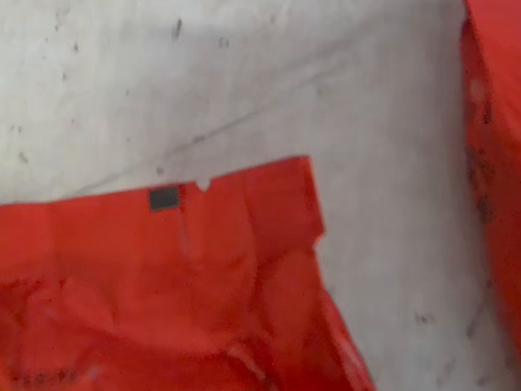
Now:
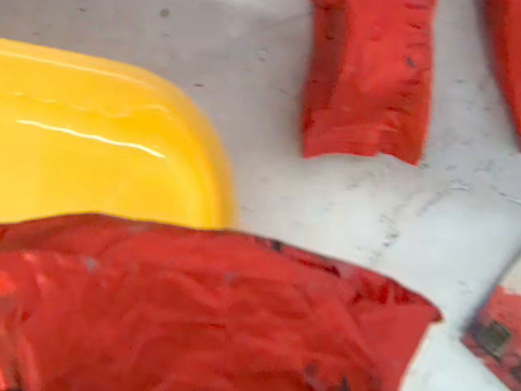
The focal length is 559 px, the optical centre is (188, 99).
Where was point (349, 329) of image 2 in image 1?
moved
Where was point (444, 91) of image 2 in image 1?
[391, 345]
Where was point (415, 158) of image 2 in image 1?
out of view
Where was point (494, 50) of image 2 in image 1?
[495, 266]
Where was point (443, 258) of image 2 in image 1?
out of view
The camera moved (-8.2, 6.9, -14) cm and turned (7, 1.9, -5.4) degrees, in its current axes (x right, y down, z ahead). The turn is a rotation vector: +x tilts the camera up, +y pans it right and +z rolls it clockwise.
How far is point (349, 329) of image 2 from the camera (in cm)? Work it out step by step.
Match in image 1: it moved, so can't triangulate
Depth by eye ≈ 8.1 cm
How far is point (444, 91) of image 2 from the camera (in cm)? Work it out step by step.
Match in image 1: (391, 345)
Lens distortion: small, but non-square pixels can throw off triangulation
Depth by eye ≈ 25.2 cm
